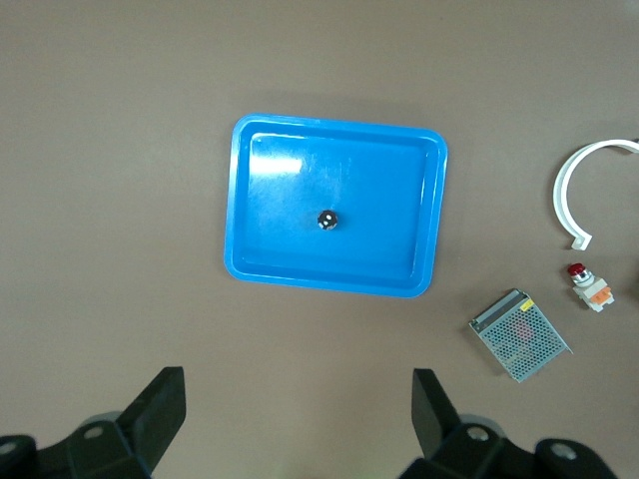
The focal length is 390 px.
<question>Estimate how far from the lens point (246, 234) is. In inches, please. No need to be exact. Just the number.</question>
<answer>25</answer>
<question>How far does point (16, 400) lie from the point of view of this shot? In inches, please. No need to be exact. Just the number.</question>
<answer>27</answer>
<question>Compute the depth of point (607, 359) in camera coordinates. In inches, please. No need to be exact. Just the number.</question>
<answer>26</answer>
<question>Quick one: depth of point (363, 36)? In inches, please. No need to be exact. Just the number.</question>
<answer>24</answer>
